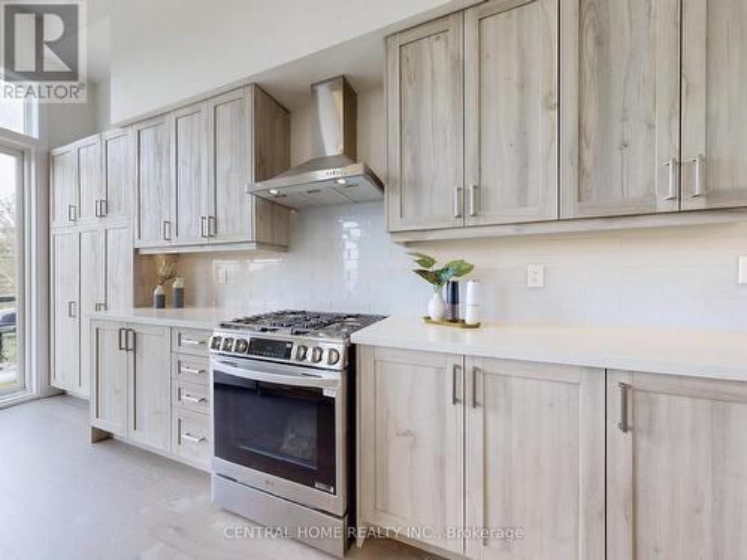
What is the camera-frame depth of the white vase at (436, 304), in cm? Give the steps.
Edges: (436, 290), (436, 321)
Actual size across the line of sight: about 16.8 cm
Apparent size = 321 - 290 = 31 px
Focal length: about 350 px
Depth = focal length * actual size / apparent size = 350 * 16.8 / 31 = 189.7 cm
